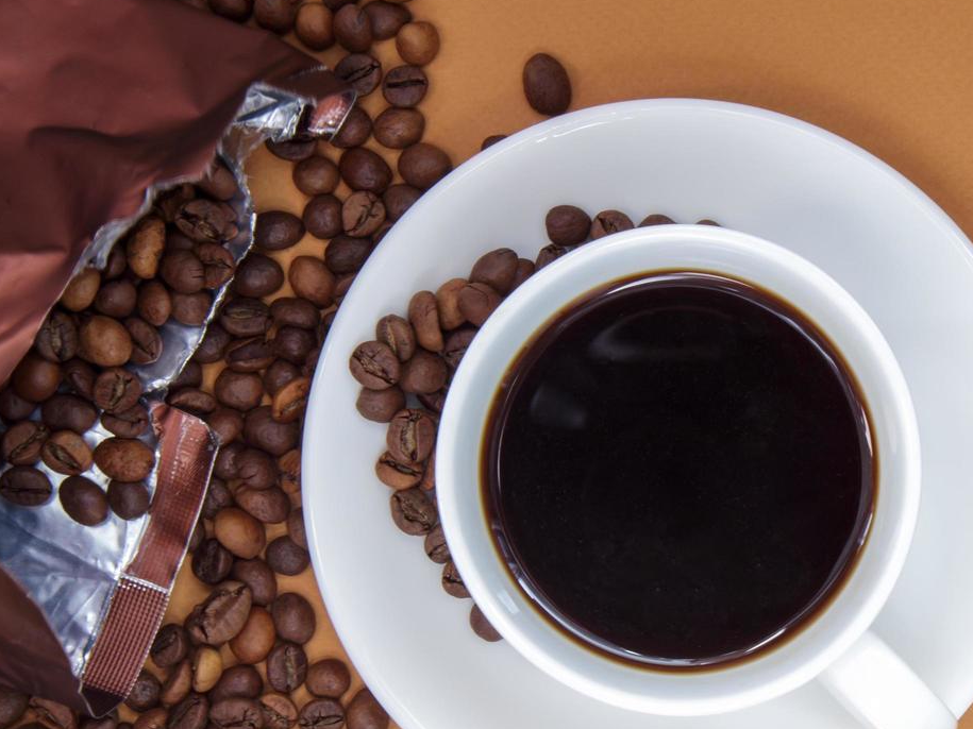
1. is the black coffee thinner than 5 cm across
no
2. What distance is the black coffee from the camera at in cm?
32.8 cm or so.
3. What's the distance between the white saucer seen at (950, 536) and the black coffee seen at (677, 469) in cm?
Around 5.5 cm, point to point.
